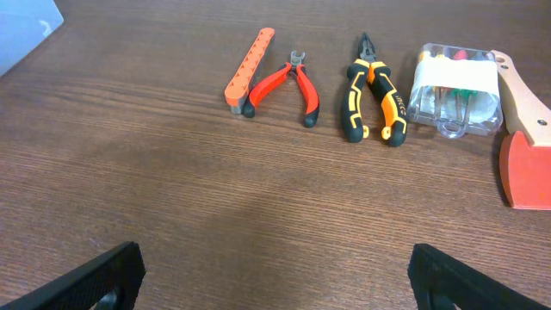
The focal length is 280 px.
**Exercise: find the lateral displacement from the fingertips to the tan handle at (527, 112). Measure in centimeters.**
22.4cm right, roughly.

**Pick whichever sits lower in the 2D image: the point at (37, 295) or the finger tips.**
The point at (37, 295) is lower in the 2D image.

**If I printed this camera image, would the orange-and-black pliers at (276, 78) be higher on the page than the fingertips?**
Yes.

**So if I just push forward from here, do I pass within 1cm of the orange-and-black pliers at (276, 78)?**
No

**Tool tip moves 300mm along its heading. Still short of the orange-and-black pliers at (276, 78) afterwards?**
No

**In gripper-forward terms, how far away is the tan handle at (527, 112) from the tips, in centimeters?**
About 16.8cm, forward only.

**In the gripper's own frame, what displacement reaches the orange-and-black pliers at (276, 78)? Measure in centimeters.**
You'd move 0.2cm right, 2.2cm up and 22.2cm forward.

